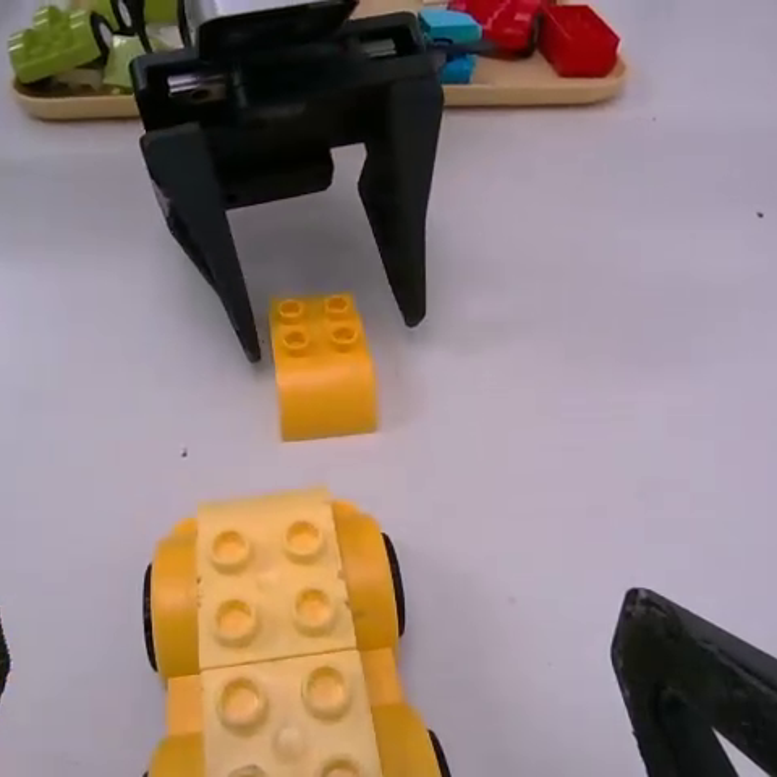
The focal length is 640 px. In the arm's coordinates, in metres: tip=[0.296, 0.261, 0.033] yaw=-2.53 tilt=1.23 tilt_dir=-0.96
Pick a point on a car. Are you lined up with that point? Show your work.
Car: at (277, 615)
Where the gripper would land if lowered straight down: (308, 705)
Offset right in the picture: about -0.006 m
Offset up in the picture: about 0.018 m
Picture right, in the arm's axes = (cos(yaw), sin(yaw)) = (cos(-2.53), sin(-2.53)) = (-0.819, -0.574)
Picture up, in the arm's axes = (-sin(yaw), cos(yaw)) = (0.574, -0.819)
Move = offset right * picture right + offset up * picture up = -0.006 * (-0.819, -0.574) + 0.018 * (0.574, -0.819) = (0.015, -0.011) m
Goal = tip + move = (0.296, 0.261) + (0.015, -0.011) = (0.311, 0.250) m
Length of the move = sqrt(0.015^2 + (-0.011)^2) = 0.019 m
Lined up (within 0.02 m)? 0.019 < 0.02, so yes
